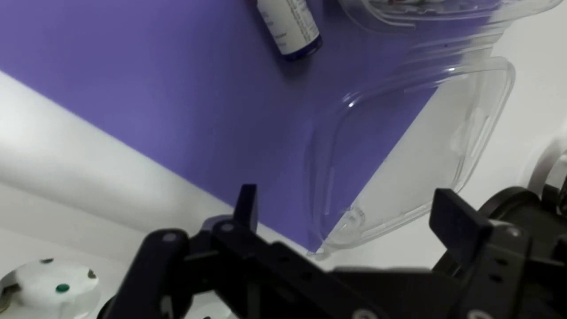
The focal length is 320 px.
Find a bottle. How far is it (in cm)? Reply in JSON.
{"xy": [286, 13], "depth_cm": 16.3}
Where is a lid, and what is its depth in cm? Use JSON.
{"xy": [394, 149], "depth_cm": 26.4}
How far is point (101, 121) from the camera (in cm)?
16.3
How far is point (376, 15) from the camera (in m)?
0.21
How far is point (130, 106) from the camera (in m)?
0.17
